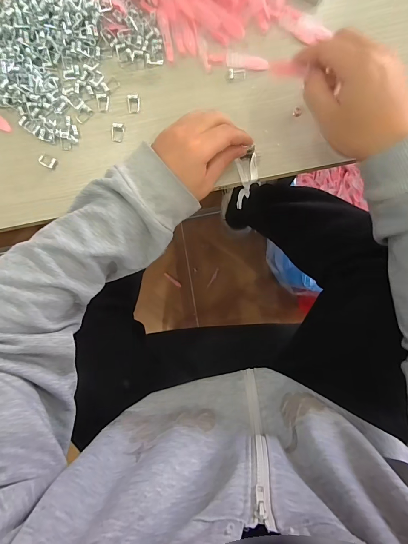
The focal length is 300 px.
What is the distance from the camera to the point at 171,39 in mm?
395

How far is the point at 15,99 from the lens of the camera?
1.321ft

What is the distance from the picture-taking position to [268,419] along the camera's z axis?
0.380 m

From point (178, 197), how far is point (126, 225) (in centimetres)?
6.4

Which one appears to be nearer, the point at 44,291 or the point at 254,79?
the point at 44,291

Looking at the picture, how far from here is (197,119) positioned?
0.322 meters

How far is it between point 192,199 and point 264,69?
20.6 cm

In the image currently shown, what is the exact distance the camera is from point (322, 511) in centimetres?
22.6

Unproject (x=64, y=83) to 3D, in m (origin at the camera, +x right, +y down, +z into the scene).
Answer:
(-0.188, -0.253, 0.401)

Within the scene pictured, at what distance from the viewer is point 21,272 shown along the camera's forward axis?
0.301 meters

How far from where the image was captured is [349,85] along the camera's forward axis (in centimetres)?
27.2

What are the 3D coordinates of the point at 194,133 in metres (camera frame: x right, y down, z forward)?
(-0.009, -0.144, 0.310)

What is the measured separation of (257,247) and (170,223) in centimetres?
79.9

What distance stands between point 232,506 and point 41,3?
0.597m

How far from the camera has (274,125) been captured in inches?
15.09

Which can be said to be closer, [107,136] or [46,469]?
[46,469]

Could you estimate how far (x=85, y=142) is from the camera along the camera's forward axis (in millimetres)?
403

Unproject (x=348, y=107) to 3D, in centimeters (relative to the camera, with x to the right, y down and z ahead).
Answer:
(13.4, -15.3, 27.8)

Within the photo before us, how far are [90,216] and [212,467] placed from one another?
0.290 metres

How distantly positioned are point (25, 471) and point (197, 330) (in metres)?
0.446

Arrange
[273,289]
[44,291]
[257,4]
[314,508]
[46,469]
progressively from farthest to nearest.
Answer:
1. [273,289]
2. [257,4]
3. [44,291]
4. [46,469]
5. [314,508]

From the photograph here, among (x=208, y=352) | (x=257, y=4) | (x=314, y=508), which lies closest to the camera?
(x=314, y=508)

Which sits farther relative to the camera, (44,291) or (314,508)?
(44,291)
